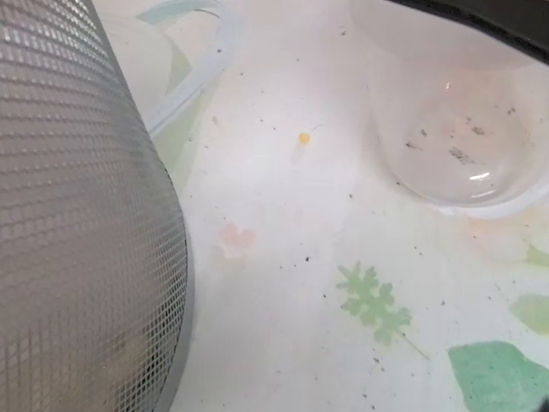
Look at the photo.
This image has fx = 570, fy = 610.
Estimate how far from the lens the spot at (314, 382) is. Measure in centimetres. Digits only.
23.5
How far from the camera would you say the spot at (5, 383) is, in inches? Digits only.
5.6
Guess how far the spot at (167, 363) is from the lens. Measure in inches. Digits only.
9.3
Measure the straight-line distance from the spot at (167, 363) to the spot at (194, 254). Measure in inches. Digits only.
1.9
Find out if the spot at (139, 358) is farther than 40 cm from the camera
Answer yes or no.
no
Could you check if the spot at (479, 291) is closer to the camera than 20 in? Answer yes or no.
yes
